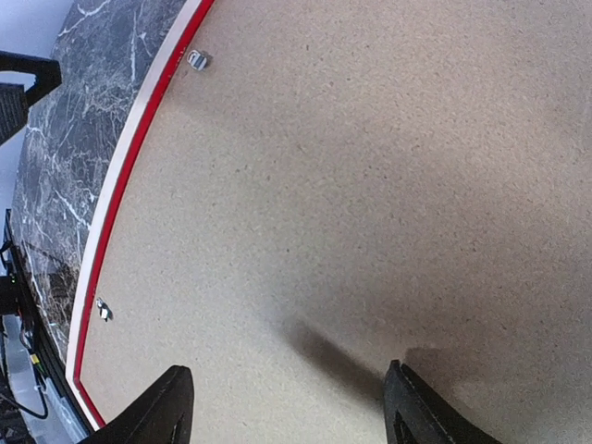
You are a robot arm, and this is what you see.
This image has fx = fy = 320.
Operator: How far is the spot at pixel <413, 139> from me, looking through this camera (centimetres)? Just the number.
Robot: 9.6
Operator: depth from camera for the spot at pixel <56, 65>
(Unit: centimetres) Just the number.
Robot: 12.9
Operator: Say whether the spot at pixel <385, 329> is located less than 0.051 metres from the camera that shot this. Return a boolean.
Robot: false
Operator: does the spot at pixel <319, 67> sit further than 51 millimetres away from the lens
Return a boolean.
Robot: true
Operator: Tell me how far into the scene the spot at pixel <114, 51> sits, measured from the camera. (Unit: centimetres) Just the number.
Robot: 23.2
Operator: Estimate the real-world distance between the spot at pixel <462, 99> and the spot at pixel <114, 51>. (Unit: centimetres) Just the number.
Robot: 28.5
